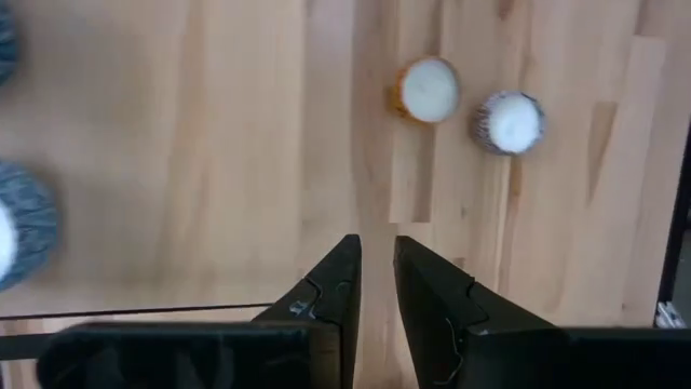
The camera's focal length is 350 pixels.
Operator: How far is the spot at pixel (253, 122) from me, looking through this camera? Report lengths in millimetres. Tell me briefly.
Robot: It's 181 millimetres away.
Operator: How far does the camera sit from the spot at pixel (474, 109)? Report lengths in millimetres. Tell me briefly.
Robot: Its depth is about 360 millimetres.
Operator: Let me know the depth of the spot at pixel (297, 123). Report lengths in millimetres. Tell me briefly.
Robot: Roughly 329 millimetres from the viewpoint.
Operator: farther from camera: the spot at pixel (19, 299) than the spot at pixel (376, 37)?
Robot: No.
